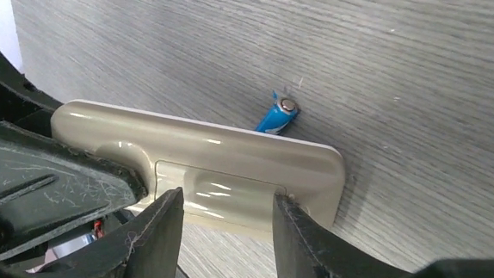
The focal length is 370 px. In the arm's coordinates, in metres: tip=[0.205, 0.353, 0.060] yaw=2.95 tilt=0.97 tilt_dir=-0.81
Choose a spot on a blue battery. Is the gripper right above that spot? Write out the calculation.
Blue battery: at (283, 111)
Spot straight below the gripper: (234, 198)
Gap right in the picture ≈ -0.006 m, after correcting for the viewing angle (in raw pixels, the point is right of the landing spot)
Gap up in the picture ≈ 0.029 m
Picture right, in the arm's axes = (cos(yaw), sin(yaw)) = (cos(2.95), sin(2.95)) = (-0.982, 0.190)
Picture up, in the arm's axes = (-sin(yaw), cos(yaw)) = (-0.190, -0.982)
Move = gap right × picture right + gap up × picture up = -0.006 × (-0.982, 0.190) + 0.029 × (-0.190, -0.982) = (0.000, -0.030) m
Target = tip + move = (0.205, 0.353) + (0.000, -0.030) = (0.205, 0.323) m
Distance to move = √(0.000² + (-0.030)²) = 0.030 m
Lined up (within 0.02 m)? 0.030 ≥ 0.02, so no
